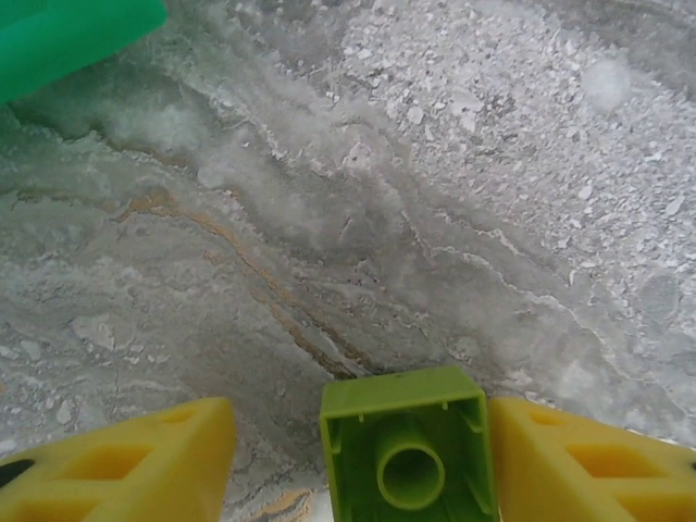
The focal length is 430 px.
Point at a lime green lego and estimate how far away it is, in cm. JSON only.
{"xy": [405, 435], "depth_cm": 8.3}
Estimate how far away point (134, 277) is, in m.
0.101
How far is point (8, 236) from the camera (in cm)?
10.0
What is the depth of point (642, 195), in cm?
10.4
